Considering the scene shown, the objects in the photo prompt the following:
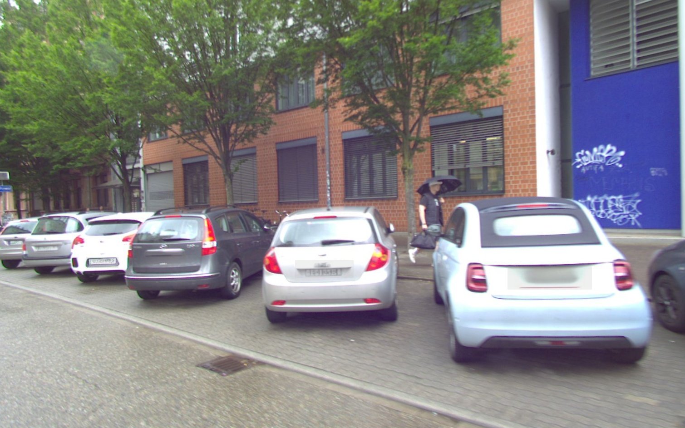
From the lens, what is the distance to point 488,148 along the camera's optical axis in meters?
13.7

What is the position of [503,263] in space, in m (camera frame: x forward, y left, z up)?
(4.03, -1.41, -0.43)

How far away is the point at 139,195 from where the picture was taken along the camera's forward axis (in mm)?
26209

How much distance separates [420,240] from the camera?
9127mm

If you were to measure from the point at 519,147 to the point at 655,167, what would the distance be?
3271mm

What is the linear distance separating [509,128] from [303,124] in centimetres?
817

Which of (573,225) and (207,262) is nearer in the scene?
(573,225)

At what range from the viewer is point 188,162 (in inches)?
916

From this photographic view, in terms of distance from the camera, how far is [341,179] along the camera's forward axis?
17.0m

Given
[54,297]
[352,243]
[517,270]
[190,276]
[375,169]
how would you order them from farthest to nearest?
1. [375,169]
2. [54,297]
3. [190,276]
4. [352,243]
5. [517,270]

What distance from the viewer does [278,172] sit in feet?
63.3

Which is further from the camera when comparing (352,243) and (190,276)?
(190,276)

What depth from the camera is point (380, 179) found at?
52.7 ft

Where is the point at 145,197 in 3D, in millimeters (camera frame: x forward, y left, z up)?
(26309, 11604, 971)

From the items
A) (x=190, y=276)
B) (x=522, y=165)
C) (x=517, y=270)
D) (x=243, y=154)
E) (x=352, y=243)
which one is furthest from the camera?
(x=243, y=154)

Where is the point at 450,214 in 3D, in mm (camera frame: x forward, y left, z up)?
(5702, -1351, -8)

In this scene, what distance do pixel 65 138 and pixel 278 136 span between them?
28.5 ft

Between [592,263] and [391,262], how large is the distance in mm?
2250

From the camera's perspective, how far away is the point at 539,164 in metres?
12.9

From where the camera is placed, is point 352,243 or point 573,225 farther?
point 352,243

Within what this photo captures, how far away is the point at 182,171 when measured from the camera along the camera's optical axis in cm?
2378

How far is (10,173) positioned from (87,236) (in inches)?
815

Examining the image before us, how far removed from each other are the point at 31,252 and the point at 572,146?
17.0 m
